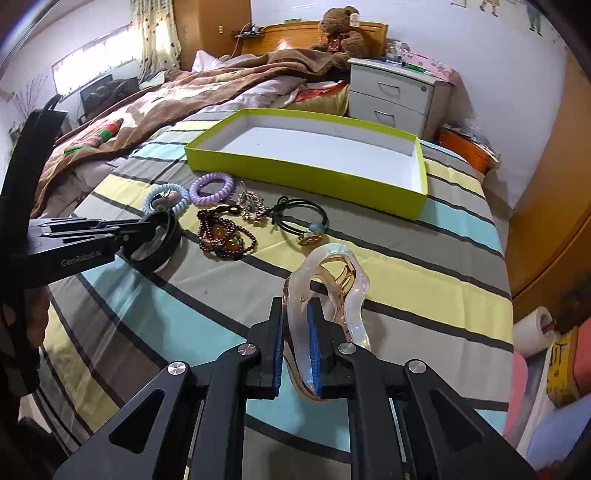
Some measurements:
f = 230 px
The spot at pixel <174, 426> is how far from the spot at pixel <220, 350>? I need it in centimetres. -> The distance from the spot at pixel <220, 350> to the spot at pixel <174, 426> is 9.7 centimetres.
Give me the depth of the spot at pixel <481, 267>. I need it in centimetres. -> The z-distance from the camera to the spot at pixel <481, 267> is 16.3 centimetres.
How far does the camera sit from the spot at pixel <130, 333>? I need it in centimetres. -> The depth of the spot at pixel <130, 333> is 13.6 centimetres.
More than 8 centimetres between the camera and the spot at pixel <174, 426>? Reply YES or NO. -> NO
